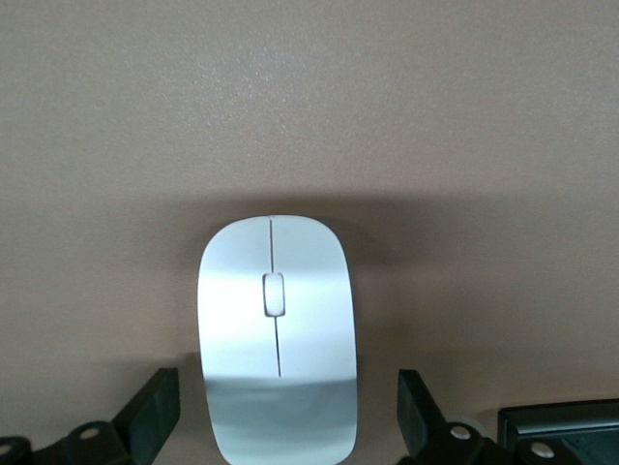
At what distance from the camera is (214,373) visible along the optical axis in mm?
145

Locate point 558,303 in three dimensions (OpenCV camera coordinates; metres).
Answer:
(0.108, 0.029, 0.163)

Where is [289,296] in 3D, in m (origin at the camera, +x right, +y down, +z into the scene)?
(-0.009, 0.022, 0.140)

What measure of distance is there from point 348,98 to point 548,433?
0.170 meters

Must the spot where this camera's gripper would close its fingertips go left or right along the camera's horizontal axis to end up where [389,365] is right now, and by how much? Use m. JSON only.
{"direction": "right", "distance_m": 0.045}

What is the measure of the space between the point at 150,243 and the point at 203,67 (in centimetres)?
7.1

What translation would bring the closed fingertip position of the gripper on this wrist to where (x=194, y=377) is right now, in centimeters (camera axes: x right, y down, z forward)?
(-4.1, -0.1, 0.0)

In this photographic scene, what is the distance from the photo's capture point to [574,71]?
0.144 metres

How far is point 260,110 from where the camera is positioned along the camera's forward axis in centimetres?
14.2

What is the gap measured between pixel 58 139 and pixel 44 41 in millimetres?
34

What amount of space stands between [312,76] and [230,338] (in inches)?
4.08

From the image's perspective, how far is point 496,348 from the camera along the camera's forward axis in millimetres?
166

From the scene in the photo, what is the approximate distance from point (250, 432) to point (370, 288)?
0.076 m

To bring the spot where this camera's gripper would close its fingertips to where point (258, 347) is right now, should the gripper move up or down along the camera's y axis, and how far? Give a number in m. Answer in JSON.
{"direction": "up", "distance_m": 0.020}

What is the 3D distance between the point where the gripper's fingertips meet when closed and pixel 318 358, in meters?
0.027

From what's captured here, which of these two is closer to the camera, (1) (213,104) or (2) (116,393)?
(1) (213,104)

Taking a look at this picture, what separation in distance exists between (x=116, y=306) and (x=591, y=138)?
0.205 meters

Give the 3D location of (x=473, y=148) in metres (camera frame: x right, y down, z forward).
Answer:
(0.064, -0.035, 0.148)

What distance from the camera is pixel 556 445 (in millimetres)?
95

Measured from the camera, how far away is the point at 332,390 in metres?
0.148

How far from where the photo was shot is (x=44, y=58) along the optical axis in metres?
0.135

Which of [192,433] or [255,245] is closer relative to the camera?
[255,245]

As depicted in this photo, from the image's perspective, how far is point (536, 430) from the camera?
167 mm

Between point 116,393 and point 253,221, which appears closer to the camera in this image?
point 253,221

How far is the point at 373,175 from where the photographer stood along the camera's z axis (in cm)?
14.9
